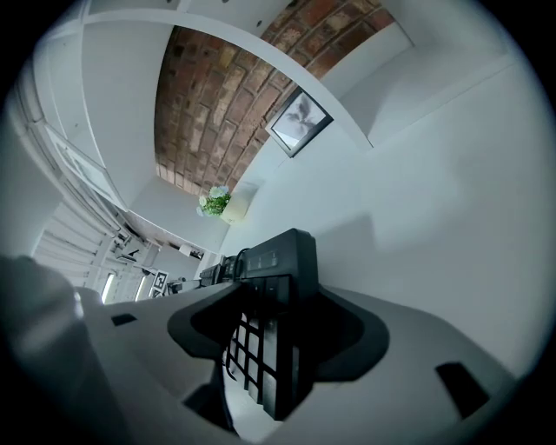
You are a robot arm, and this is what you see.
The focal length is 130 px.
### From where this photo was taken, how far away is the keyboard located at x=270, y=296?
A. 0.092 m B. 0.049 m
A.

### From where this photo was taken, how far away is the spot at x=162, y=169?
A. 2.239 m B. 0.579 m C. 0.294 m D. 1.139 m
B.

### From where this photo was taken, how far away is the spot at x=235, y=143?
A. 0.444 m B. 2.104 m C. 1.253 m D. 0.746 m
A.

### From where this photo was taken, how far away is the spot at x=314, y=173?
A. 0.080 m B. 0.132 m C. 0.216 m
C.

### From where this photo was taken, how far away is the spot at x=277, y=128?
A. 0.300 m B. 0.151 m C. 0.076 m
A.

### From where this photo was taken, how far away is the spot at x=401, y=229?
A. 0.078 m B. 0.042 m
A.

